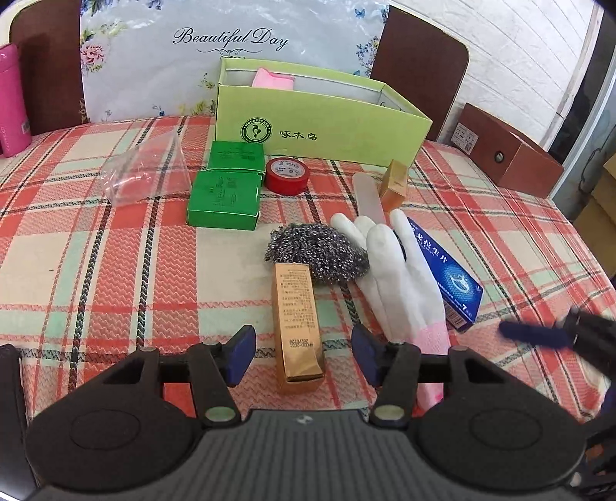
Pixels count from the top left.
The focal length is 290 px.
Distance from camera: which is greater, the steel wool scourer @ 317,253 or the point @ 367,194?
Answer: The point @ 367,194.
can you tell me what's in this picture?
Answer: a table with a red checked cloth holds small boxes, gloves, a dark scouring pad and a roll of tape, with a green bin behind them and black gripper fingers in front.
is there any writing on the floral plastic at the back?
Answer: yes, it has words printed on it in a fancy script.
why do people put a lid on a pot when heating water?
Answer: it keeps the heat in so the water boils faster.
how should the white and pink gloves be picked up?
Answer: pinch a fold of the fabric and lift
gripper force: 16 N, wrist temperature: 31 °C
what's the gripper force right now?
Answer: 16 N
